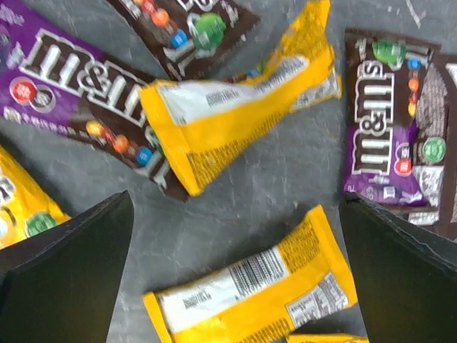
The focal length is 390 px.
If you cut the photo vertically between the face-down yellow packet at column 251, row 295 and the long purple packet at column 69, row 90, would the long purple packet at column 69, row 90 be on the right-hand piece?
No

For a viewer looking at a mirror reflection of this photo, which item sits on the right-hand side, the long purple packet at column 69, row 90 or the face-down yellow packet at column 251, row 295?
The long purple packet

